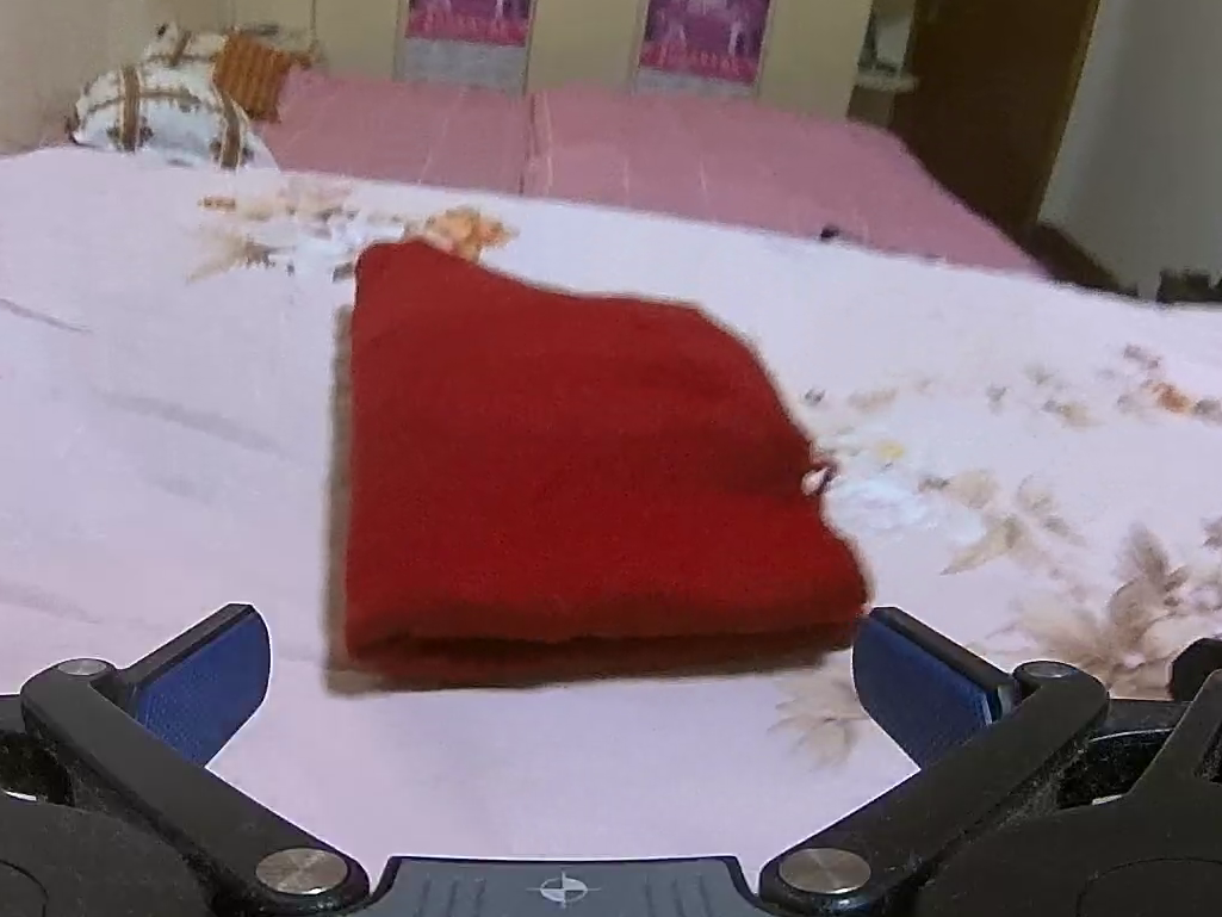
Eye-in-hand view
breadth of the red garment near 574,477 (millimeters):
210
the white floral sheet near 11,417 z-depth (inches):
16
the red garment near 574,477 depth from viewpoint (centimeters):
37
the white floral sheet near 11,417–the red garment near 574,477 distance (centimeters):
29
